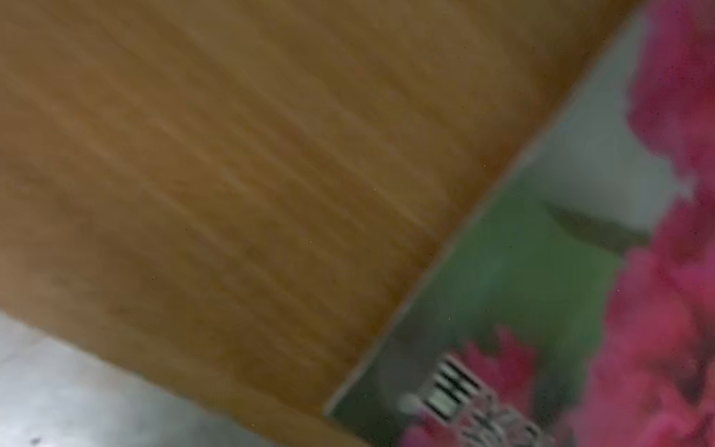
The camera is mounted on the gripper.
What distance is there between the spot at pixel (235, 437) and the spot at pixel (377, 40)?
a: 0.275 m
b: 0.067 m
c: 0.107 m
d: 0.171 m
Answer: b
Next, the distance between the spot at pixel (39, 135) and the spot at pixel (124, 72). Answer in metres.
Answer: 0.014 m
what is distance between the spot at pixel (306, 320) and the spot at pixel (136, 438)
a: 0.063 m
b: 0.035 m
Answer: b
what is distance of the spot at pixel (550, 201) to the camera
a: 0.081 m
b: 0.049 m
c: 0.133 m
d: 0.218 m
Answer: a
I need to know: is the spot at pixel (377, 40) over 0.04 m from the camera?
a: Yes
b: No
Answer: a
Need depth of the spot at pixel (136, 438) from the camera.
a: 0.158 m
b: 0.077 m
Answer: b
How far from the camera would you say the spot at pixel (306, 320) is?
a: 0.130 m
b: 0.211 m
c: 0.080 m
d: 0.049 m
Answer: c
